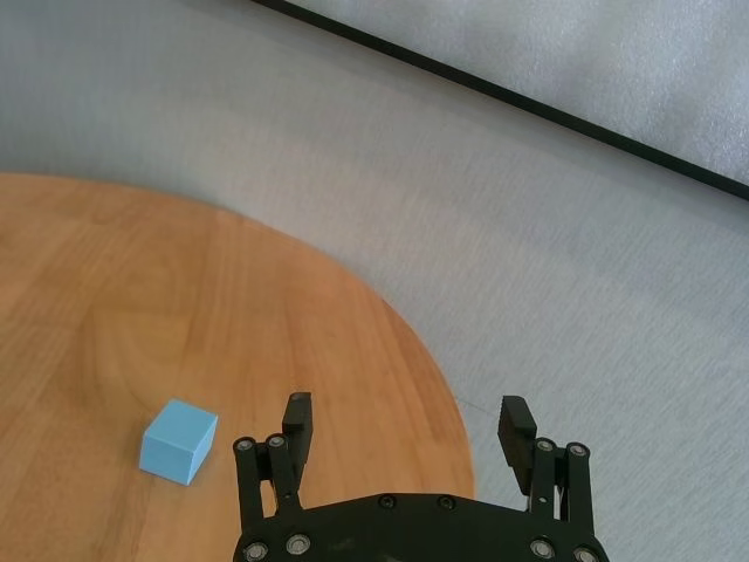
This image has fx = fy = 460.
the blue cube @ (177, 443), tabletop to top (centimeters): 3.1
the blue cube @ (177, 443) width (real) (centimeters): 3.5
